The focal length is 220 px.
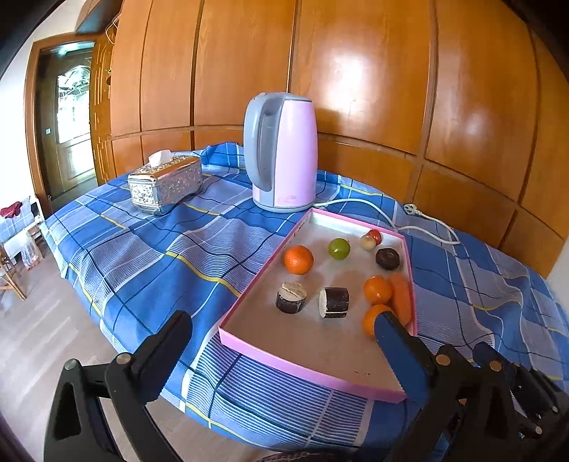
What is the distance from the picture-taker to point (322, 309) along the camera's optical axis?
225 mm

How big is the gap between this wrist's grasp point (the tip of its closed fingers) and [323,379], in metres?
0.083

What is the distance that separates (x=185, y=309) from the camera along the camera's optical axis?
225 millimetres

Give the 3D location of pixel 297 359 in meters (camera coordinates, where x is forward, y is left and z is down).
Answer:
(0.190, -0.014, 0.109)

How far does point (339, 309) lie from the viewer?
0.706 feet

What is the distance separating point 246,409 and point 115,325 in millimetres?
195

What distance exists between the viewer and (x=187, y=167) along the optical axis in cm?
46.1

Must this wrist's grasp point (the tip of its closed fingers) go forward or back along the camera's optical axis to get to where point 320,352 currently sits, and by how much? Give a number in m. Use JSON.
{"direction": "forward", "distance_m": 0.067}

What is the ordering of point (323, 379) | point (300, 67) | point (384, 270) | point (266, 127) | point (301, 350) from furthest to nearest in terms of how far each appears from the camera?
point (300, 67) → point (266, 127) → point (384, 270) → point (301, 350) → point (323, 379)

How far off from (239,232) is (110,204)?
43.7 centimetres

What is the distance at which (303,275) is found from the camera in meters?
0.290

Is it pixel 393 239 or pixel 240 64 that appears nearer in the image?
pixel 393 239

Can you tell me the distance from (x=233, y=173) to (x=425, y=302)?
602 mm

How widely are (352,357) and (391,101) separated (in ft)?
1.866

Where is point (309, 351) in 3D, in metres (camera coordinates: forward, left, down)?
(0.199, -0.027, 0.104)

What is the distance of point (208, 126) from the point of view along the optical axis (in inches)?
25.78

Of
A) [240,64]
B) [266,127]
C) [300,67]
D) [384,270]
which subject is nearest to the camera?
[384,270]

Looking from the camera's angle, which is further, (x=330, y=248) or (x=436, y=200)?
(x=436, y=200)

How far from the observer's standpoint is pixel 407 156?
47.4 cm

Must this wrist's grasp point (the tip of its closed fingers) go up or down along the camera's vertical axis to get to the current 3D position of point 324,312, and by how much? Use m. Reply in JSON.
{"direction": "down", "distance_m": 0.034}

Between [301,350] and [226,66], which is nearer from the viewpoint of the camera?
[301,350]

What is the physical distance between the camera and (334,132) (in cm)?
52.1

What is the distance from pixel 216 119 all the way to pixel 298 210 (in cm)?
47.7

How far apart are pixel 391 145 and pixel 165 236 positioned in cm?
56.5

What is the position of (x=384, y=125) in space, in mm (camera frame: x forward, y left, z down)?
(457, -263, -314)

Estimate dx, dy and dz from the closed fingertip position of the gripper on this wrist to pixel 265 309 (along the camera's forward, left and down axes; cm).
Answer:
(10.7, 1.8, 3.5)

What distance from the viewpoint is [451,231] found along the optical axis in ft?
1.429
